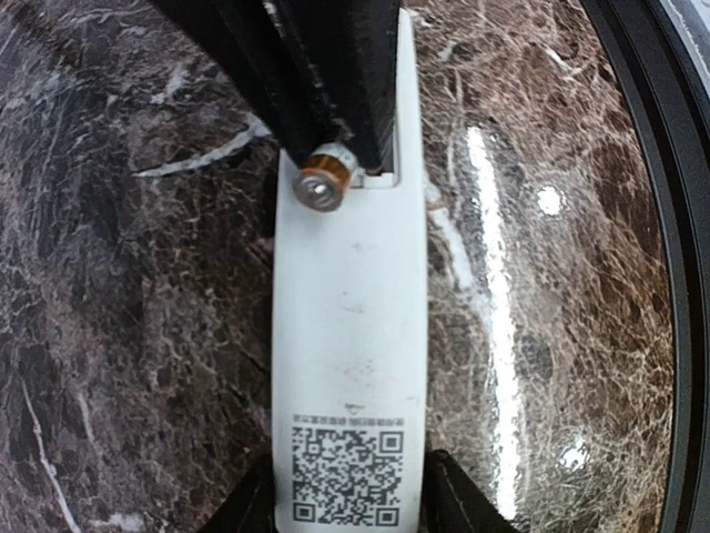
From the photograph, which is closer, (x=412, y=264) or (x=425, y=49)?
(x=412, y=264)

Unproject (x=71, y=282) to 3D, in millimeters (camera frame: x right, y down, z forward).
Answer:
(-99, 5, 113)

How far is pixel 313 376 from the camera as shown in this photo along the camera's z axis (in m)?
0.081

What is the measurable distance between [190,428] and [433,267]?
8.7cm

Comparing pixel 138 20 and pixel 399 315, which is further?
pixel 138 20

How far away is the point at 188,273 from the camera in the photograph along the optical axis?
0.361ft

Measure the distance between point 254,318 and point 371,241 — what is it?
4.4cm

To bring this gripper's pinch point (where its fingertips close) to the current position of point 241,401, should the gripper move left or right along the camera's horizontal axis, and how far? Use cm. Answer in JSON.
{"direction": "left", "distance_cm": 3.3}

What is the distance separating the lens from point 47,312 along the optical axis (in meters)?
0.113

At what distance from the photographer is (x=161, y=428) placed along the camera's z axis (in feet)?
0.340

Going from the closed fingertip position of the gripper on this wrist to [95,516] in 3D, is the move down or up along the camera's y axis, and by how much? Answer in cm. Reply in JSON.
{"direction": "down", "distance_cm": 4.0}

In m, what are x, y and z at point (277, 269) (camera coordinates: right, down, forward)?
(-0.016, 0.000, 0.087)

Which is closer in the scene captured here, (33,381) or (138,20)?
(33,381)

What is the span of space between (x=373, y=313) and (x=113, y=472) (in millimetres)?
108

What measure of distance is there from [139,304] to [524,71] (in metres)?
0.152

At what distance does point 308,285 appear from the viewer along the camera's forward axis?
8.4cm

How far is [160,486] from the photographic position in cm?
10.1

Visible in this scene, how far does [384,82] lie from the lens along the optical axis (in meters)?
0.063

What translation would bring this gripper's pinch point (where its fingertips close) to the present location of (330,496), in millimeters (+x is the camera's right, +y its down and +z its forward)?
(-6, -1, -15)

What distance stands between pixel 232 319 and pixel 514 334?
0.081m

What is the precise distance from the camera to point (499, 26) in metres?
0.115

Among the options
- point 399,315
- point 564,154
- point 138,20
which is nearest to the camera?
point 399,315

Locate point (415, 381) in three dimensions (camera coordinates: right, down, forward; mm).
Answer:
(15, 24, 79)

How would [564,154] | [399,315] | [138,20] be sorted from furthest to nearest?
[138,20] > [564,154] > [399,315]

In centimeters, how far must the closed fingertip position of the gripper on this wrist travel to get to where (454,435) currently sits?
2.9

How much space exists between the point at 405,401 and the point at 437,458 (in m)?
0.021

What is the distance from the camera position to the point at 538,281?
0.102m
